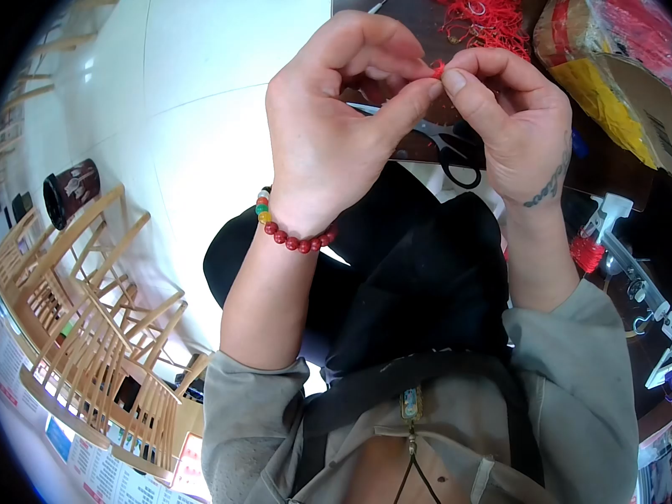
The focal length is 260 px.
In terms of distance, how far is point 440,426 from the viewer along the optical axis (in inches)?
6.08

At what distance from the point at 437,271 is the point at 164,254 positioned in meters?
1.182

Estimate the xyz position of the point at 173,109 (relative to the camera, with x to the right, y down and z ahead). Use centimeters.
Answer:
(-52.7, -45.2, 61.1)

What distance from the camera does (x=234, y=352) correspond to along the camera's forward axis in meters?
0.218

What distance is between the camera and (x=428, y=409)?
0.171 m

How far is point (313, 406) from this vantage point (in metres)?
0.228

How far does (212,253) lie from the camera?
278mm

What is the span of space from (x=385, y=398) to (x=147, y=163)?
1.022m

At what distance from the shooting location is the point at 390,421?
169 millimetres

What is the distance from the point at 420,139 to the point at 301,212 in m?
0.156

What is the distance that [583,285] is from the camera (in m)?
0.178

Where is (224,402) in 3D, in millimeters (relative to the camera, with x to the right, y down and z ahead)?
(-110, 139, 200)

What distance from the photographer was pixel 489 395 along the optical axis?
15.7cm

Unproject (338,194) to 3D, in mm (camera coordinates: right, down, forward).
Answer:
(1, -30, 132)

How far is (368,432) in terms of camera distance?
0.538ft
